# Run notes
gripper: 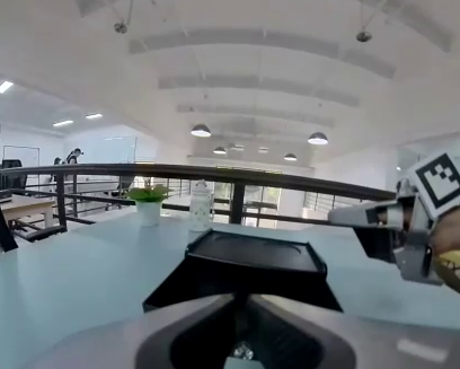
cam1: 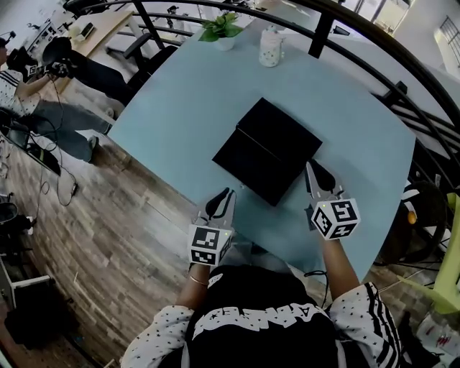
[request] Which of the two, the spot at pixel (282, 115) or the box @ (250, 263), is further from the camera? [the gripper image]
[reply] The spot at pixel (282, 115)
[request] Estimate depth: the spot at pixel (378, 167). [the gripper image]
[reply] 3.26 m
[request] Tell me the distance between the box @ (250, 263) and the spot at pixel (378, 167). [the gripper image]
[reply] 4.62 m
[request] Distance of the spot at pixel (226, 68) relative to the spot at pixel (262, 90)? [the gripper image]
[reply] 1.14 m
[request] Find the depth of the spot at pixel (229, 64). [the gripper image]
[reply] 3.64 m
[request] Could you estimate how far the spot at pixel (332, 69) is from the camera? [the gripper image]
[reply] 3.06 m
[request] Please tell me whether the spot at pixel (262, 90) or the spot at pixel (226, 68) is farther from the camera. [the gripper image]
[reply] The spot at pixel (262, 90)
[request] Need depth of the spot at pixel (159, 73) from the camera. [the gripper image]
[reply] 3.91 m
